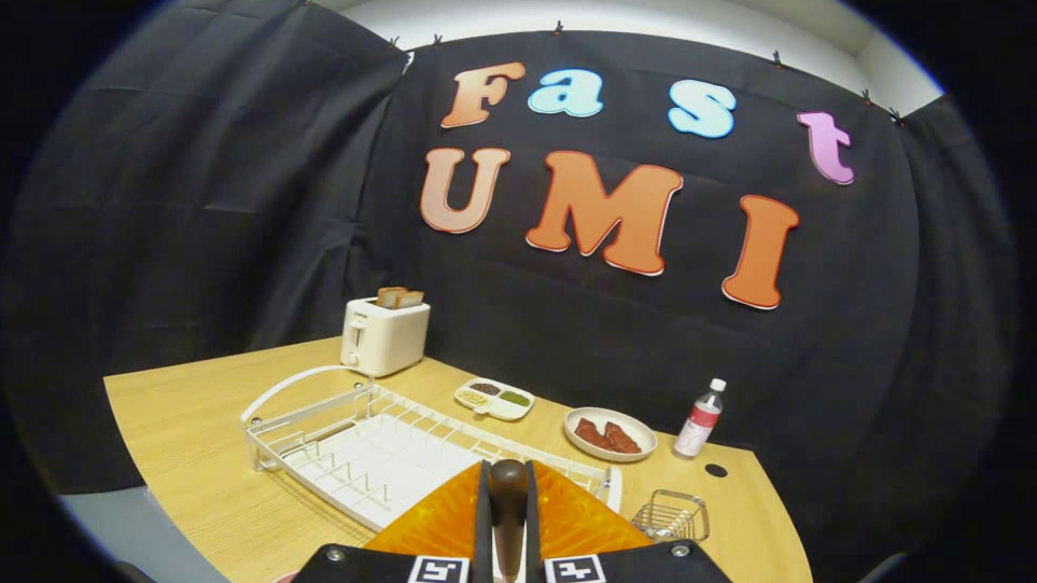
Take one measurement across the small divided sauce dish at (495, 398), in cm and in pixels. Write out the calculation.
Physical size ≈ 14.4 cm
Edges: (458, 389), (529, 410)
Size in the image = √((529 − 458)² + (410 − 389)²) = 74 px
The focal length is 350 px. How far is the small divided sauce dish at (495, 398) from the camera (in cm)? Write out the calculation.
Depth = focal length × physical size ÷ size in the image = 350 × 14.4 ÷ 74 = 68.1 cm
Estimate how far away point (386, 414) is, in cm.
51.0
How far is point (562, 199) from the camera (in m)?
0.790
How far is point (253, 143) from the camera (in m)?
0.651
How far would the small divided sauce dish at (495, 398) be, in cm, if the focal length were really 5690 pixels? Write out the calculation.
Depth = focal length × physical size ÷ size in the image = 5690 × 14.4 ÷ 74 = 1107.2 cm
